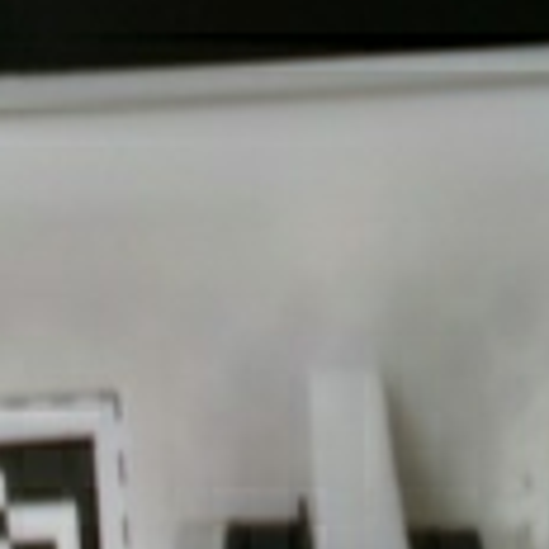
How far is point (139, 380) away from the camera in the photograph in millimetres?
110

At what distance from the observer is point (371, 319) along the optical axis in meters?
0.11

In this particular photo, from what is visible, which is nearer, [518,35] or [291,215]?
[291,215]

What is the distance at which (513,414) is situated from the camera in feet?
0.37

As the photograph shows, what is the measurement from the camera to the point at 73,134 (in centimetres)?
10.1

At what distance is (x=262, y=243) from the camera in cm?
10.5

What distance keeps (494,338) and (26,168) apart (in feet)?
0.22

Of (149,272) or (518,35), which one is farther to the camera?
(518,35)

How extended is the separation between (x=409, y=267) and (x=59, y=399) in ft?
0.17

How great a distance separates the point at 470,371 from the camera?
0.11 metres

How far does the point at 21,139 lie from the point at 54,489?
0.03 meters

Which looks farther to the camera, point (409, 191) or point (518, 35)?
point (518, 35)

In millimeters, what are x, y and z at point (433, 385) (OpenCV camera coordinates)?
(23, 9, 110)

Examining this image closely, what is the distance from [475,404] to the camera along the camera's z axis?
0.11 metres

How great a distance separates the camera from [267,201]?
103mm

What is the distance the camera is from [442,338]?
0.11 m

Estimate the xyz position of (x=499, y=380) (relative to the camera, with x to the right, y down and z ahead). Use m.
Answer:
(0.033, 0.009, 0.110)

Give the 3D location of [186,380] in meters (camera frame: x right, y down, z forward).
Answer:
(-0.013, 0.009, 0.110)

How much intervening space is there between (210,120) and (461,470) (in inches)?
1.90

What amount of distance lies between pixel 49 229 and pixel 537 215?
0.07 m
